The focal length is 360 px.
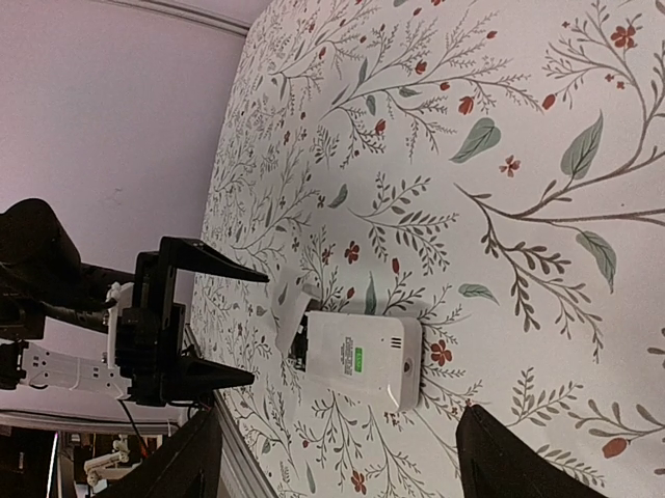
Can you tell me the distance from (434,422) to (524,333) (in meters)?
0.07

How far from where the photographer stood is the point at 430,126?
0.20 metres

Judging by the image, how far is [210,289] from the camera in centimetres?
60.4

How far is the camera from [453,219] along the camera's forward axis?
0.596 ft

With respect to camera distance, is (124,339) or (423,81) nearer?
(124,339)

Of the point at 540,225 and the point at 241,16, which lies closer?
the point at 540,225

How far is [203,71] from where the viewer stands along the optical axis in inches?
28.21

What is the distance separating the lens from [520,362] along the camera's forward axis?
137 millimetres

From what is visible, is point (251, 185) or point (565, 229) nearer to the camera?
point (565, 229)

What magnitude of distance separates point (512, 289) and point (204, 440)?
13.7 cm

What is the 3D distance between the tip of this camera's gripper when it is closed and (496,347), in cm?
9.4

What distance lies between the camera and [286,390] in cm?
31.9

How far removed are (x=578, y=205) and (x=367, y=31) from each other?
0.24m

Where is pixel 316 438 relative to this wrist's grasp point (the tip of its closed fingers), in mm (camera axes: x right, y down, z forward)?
(-16, 106, 173)

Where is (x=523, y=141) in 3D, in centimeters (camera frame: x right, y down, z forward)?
(9.0, -5.1, 14.8)

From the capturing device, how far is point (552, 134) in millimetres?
135

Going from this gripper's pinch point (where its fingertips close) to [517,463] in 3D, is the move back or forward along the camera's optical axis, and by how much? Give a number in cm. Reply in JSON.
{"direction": "back", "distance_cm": 3.4}

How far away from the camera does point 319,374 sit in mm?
243

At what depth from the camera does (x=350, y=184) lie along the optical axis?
27.0 cm

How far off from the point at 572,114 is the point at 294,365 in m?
0.26

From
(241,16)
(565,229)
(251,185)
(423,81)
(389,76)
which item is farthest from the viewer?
(241,16)

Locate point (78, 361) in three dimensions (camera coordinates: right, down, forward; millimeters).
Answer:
(-408, 182, 445)

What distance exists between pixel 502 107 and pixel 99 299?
308 mm

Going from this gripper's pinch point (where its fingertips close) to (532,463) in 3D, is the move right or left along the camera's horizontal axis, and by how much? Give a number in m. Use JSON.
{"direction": "right", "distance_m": 0.041}

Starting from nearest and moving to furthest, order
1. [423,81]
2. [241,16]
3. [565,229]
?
1. [565,229]
2. [423,81]
3. [241,16]

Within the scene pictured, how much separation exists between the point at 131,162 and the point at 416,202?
2.273 ft

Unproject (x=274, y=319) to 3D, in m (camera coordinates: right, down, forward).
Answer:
(-0.061, 0.074, 0.358)
